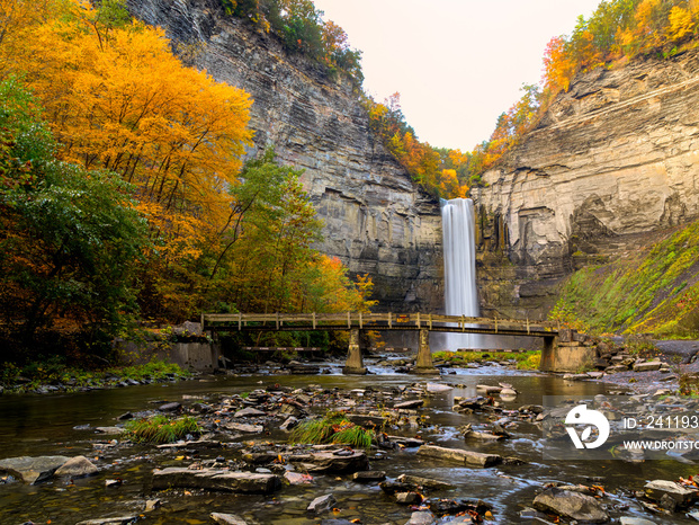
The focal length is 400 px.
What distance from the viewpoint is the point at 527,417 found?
24.9 feet

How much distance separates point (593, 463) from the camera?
4614 millimetres

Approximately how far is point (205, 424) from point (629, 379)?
14746mm

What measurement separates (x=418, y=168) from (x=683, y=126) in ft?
103

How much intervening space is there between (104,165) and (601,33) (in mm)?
54991

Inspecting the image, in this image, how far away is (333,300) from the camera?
33.7 meters

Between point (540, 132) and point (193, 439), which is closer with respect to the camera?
point (193, 439)

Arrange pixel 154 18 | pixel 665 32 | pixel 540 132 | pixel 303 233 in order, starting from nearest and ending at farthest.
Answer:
1. pixel 303 233
2. pixel 154 18
3. pixel 665 32
4. pixel 540 132

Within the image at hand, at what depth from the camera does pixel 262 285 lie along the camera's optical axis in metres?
25.0

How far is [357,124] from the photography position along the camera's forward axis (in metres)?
57.0

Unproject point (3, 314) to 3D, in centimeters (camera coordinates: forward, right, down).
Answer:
(1201, -994, 151)

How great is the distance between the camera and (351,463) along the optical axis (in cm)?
439

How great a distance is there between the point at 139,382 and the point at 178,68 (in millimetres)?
13897

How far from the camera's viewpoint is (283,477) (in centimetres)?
409

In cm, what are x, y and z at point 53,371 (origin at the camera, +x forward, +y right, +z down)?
(1223, -871, 321)

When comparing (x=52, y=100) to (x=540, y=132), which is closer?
(x=52, y=100)

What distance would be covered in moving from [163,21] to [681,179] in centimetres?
4950

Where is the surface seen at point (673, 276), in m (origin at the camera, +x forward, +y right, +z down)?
(31.19, 25.95, 1.13)

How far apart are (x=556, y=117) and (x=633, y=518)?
54.3 meters

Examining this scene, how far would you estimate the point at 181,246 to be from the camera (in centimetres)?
1945

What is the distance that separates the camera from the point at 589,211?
44.3 metres

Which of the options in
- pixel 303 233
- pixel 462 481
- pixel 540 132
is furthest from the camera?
pixel 540 132

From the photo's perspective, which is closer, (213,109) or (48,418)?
(48,418)
